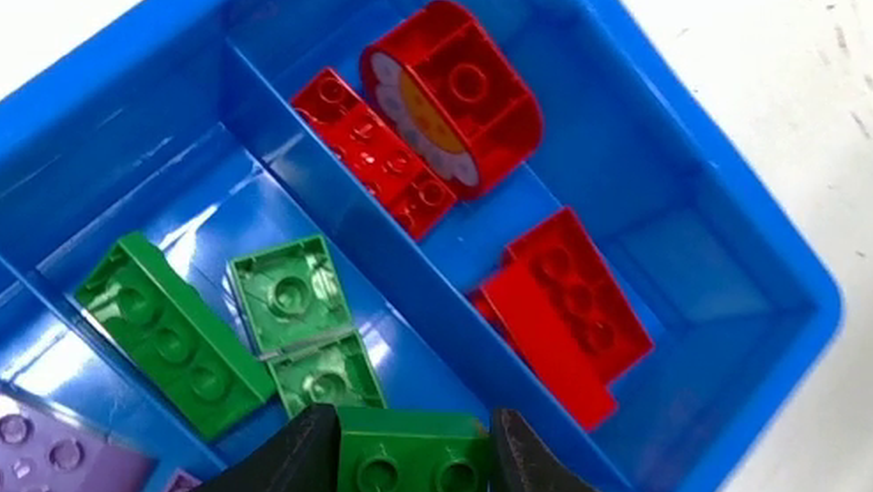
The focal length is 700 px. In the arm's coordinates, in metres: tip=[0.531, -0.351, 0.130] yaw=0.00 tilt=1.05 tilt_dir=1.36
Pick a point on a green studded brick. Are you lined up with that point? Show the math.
Green studded brick: at (287, 285)
Spot straight below the gripper: (412, 423)
Gap right in the picture ≈ -0.018 m
Gap up in the picture ≈ 0.046 m
Picture right, in the arm's axes = (cos(yaw), sin(yaw)) = (cos(0.00), sin(0.00)) = (1.000, 0.000)
Picture up, in the arm's axes = (-sin(yaw), cos(yaw)) = (0.000, 1.000)
Move = gap right * picture right + gap up * picture up = -0.018 * (1.000, 0.000) + 0.046 * (0.000, 1.000) = (-0.018, 0.046) m
Goal = tip + move = (0.531, -0.351) + (-0.018, 0.046) = (0.513, -0.305) m
Distance to move = sqrt((-0.018)^2 + 0.046^2) = 0.049 m
Lined up (within 0.02 m)? 0.049 >= 0.02, so no
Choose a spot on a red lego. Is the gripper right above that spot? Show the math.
Red lego: at (440, 80)
Spot straight below the gripper: (412, 423)
Gap right in the picture ≈ 0.027 m
Gap up in the picture ≈ 0.112 m
Picture right, in the arm's axes = (cos(yaw), sin(yaw)) = (cos(0.00), sin(0.00)) = (1.000, 0.000)
Picture up, in the arm's axes = (-sin(yaw), cos(yaw)) = (0.000, 1.000)
Move = gap right * picture right + gap up * picture up = 0.027 * (1.000, 0.000) + 0.112 * (0.000, 1.000) = (0.027, 0.112) m
Goal = tip + move = (0.531, -0.351) + (0.027, 0.112) = (0.558, -0.239) m
Distance to move = sqrt(0.027^2 + 0.112^2) = 0.115 m
Lined up (within 0.02 m)? 0.115 >= 0.02, so no
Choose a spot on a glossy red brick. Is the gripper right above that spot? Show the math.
Glossy red brick: at (559, 250)
Spot straight below the gripper: (412, 423)
Gap right in the picture ≈ 0.079 m
Gap up in the picture ≈ 0.064 m
Picture right, in the arm's axes = (cos(yaw), sin(yaw)) = (cos(0.00), sin(0.00)) = (1.000, 0.000)
Picture up, in the arm's axes = (-sin(yaw), cos(yaw)) = (0.000, 1.000)
Move = gap right * picture right + gap up * picture up = 0.079 * (1.000, 0.000) + 0.064 * (0.000, 1.000) = (0.079, 0.064) m
Goal = tip + move = (0.531, -0.351) + (0.079, 0.064) = (0.610, -0.287) m
Distance to move = sqrt(0.079^2 + 0.064^2) = 0.102 m
Lined up (within 0.02 m)? 0.102 >= 0.02, so no
